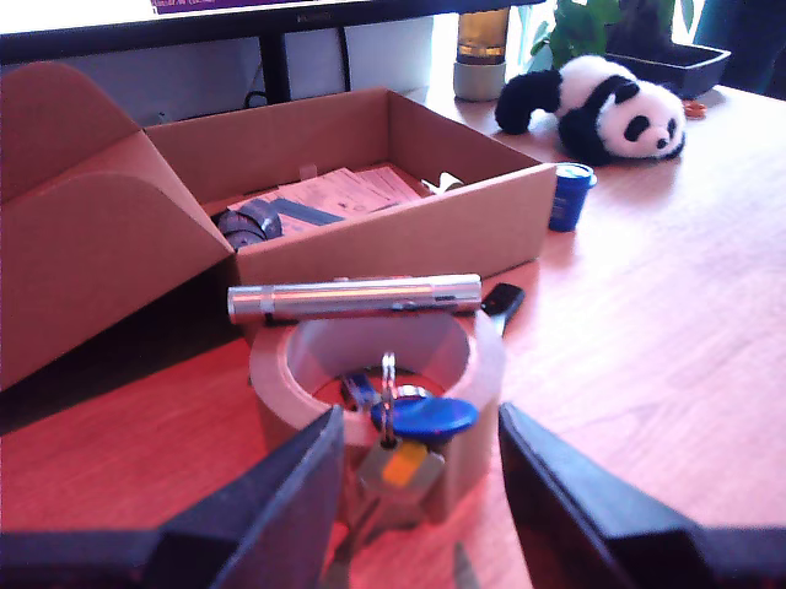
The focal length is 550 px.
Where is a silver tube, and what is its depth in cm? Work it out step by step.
Pixel: (354, 300)
Endpoints: (227, 304), (482, 291)
Size in the image = sqrt((482 - 227)^2 + (304 - 291)^2) = 255 px
Physical size: about 10.8 cm
Distance from the camera = focal length * physical size / size in the image = 550 * 10.8 / 255 = 23.3 cm
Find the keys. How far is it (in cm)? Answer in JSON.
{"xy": [408, 421], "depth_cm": 18.5}
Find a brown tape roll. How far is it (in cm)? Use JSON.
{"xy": [289, 374], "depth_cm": 21.6}
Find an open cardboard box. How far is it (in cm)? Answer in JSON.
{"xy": [405, 234], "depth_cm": 30.2}
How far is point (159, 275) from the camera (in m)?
0.246
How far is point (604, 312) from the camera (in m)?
0.333
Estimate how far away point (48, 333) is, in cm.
23.3
